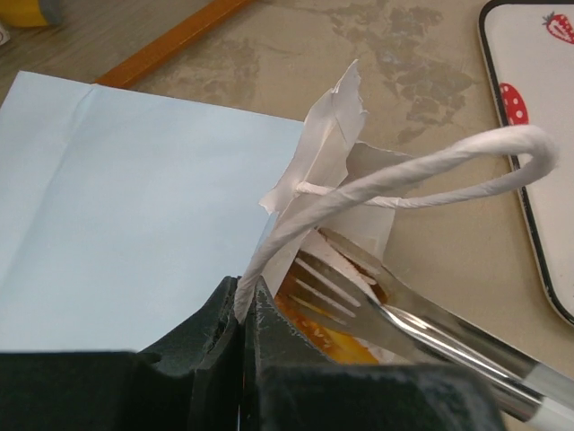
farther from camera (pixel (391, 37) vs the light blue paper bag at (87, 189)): pixel (391, 37)
